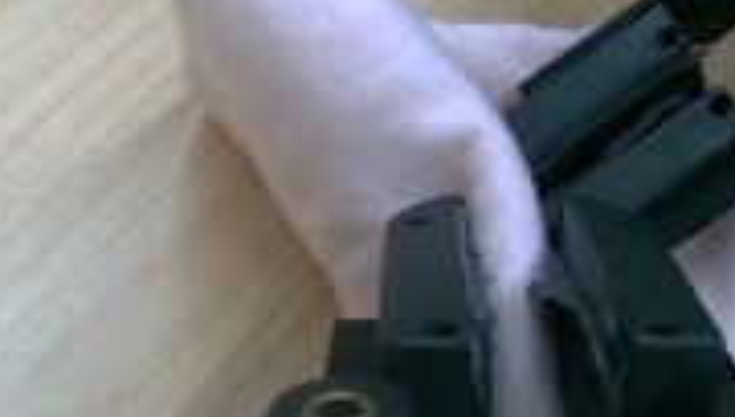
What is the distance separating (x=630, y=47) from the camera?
120 mm

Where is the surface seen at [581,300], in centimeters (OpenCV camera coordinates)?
(2.1, 0.9, 8.6)

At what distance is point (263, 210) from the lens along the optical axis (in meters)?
0.143

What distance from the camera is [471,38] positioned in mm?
139

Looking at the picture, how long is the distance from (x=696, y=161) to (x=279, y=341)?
0.207 feet

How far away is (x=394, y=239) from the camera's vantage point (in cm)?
8.7

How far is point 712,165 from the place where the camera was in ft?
0.376

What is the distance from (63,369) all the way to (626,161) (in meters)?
0.080

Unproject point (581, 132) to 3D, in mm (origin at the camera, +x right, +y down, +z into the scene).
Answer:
(30, -10, 121)

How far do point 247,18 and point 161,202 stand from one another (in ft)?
0.168

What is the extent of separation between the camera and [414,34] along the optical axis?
94 millimetres

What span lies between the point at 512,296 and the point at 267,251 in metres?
0.055

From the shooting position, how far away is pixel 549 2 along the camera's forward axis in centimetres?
19.4

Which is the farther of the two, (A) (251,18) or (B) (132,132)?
(B) (132,132)

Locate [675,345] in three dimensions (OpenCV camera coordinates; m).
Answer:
(0.026, 0.011, 0.071)

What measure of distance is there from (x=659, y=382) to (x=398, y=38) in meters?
0.044

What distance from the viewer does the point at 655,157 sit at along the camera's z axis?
11.6 centimetres

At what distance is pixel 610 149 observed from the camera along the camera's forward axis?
0.402ft

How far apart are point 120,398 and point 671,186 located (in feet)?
0.256
